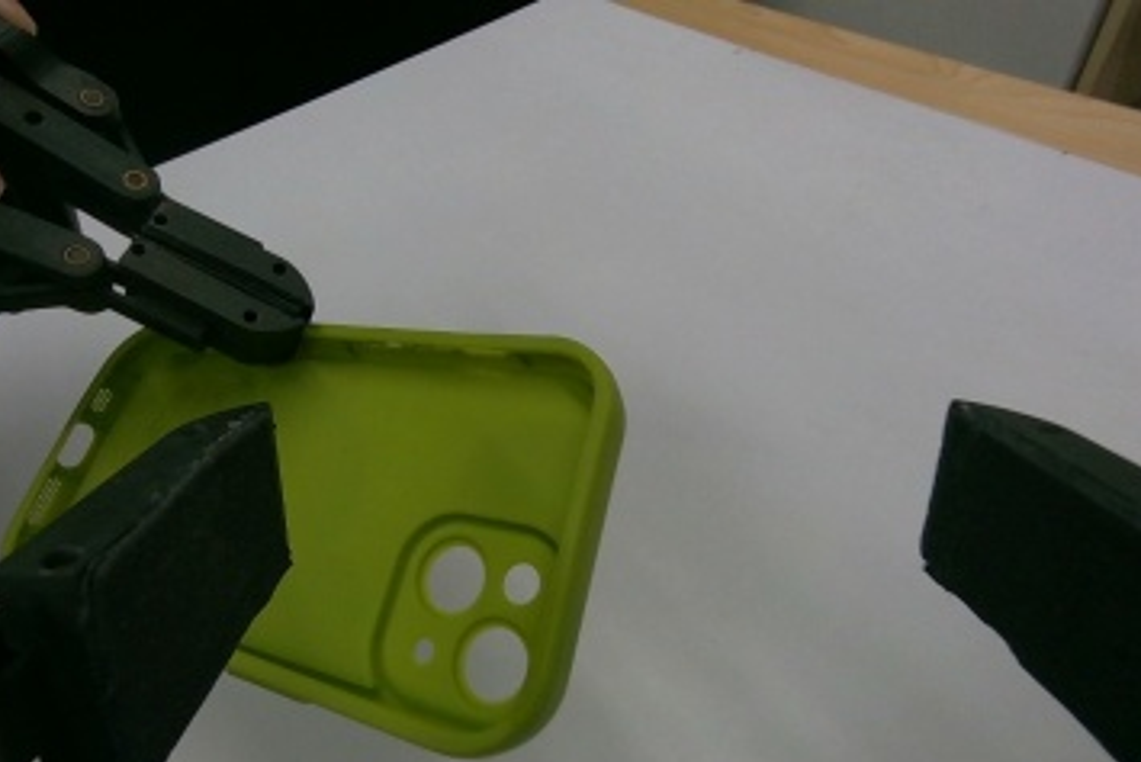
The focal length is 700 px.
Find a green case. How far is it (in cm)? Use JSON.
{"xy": [448, 432], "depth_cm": 14.6}
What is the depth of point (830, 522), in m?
0.23
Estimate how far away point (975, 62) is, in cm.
129.6
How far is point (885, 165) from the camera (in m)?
0.36
